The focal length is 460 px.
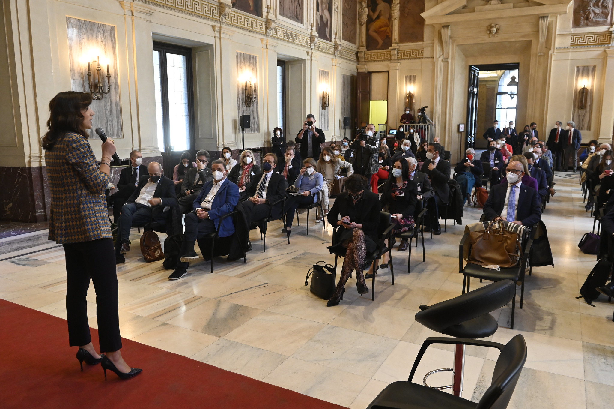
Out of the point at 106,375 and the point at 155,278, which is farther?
the point at 155,278

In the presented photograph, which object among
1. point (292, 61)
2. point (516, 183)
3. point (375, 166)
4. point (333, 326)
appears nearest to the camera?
point (333, 326)

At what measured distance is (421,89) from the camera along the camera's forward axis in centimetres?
1806

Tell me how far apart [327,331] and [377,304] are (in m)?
0.82

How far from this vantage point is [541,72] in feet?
52.9

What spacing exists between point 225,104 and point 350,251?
7930 mm

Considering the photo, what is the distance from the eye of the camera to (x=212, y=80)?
36.6ft

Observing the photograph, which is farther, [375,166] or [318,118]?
[318,118]

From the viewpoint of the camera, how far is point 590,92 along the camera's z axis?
15.7m

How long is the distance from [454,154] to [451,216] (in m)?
11.8

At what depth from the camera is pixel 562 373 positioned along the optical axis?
3.27 metres

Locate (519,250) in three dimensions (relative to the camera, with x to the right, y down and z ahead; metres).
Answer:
(2.01, 0.44, 4.32)

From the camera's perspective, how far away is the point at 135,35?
897cm

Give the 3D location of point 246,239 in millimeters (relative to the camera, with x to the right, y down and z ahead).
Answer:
(-802, 468, 6082)

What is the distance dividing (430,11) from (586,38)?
5.32m

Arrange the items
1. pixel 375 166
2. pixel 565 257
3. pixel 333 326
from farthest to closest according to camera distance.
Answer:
1. pixel 375 166
2. pixel 565 257
3. pixel 333 326

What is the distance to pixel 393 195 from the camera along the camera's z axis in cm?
610

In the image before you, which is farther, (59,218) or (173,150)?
(173,150)

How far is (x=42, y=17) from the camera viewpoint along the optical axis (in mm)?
7402

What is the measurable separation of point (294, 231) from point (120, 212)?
2.75m

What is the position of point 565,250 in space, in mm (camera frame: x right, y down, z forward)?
(3685, 649, 6492)

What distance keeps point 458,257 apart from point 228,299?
3301mm

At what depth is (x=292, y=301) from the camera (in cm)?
464
